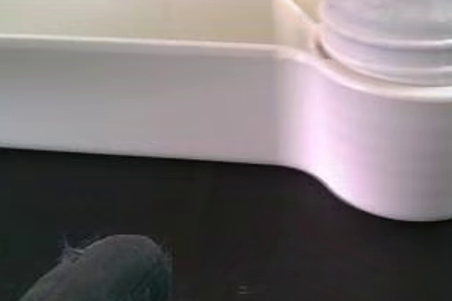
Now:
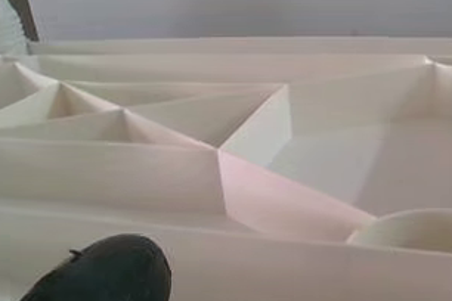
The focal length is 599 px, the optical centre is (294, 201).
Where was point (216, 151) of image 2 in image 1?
out of view
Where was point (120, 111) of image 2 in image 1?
out of view
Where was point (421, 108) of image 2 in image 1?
out of view
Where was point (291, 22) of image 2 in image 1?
out of view
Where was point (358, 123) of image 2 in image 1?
out of view
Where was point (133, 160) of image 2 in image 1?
out of view
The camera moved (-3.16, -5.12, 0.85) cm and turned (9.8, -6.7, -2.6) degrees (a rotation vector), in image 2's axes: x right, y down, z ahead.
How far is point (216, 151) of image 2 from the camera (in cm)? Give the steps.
Same point in image 1: out of view, so can't triangulate
Estimated depth ≈ 26.2 cm
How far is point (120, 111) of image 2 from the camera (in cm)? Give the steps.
Same point in image 1: out of view, so can't triangulate
Estimated depth ≈ 31.8 cm
